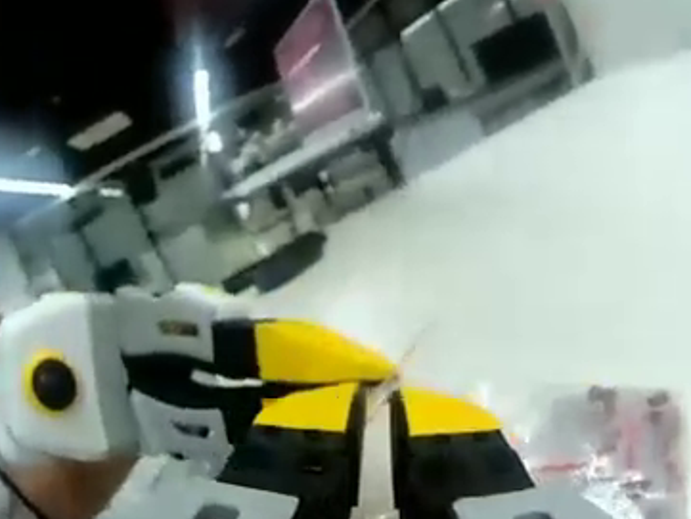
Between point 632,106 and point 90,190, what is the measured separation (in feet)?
15.536

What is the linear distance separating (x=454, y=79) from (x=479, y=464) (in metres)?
4.284

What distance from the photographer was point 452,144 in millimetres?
2299

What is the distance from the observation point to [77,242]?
386.7 cm

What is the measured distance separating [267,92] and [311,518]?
4.618 m

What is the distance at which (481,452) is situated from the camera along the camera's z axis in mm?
75

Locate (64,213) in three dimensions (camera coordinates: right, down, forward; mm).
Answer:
(-3208, -394, 3781)

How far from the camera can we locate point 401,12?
12.210 feet

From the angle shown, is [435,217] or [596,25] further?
[596,25]

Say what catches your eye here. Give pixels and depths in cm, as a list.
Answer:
- bag (617, 443): 11.6 cm

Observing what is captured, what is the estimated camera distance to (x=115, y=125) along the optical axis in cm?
381.9

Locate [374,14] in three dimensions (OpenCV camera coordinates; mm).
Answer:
(307, -2770, 3990)

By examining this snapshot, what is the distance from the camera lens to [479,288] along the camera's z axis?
27.9cm

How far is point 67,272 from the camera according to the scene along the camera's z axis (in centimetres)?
386.9

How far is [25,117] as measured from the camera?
291.1cm

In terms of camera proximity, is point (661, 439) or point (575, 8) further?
point (575, 8)

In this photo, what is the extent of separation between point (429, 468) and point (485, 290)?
215 mm
